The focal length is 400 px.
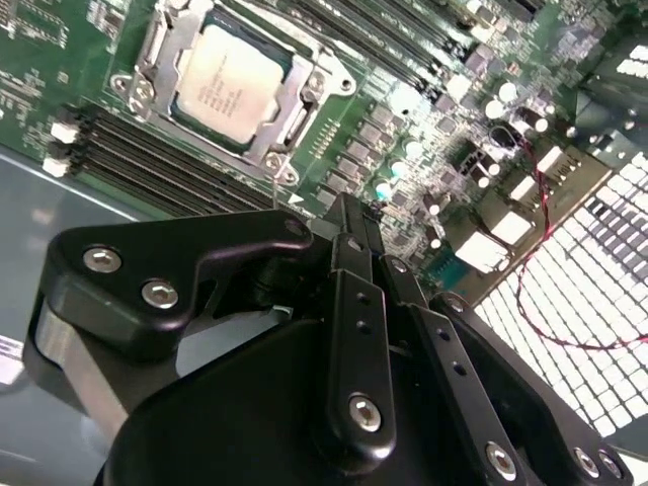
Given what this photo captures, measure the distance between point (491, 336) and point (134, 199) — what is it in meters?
0.196

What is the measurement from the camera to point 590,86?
7.32 inches

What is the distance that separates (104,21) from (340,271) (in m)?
0.168

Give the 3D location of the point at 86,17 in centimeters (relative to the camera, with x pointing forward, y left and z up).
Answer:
(17.8, 10.6, 10.1)

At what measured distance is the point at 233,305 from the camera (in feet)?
0.337

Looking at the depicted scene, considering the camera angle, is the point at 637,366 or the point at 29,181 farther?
the point at 29,181

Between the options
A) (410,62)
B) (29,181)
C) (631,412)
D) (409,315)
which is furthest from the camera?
(29,181)

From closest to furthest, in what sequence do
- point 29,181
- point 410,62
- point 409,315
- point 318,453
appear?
point 318,453 → point 409,315 → point 410,62 → point 29,181

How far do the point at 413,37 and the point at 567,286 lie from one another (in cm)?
12.8

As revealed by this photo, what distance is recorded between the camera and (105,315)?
0.212 feet

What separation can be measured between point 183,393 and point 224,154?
0.166 meters

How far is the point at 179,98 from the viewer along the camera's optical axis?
188 millimetres

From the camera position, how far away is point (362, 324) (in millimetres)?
84

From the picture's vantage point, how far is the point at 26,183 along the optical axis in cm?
20.4

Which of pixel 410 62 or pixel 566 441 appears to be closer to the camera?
pixel 566 441

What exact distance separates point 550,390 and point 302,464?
2.68 inches

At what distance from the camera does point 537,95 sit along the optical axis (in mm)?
192

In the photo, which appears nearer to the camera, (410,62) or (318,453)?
(318,453)

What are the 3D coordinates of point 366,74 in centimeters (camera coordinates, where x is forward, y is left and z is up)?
(18.9, -2.1, 7.9)

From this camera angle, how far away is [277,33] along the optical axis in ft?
0.584

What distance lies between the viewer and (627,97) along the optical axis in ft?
0.544

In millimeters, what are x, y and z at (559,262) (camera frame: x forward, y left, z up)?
(180, -107, -10)

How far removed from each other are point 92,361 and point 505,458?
2.75 inches
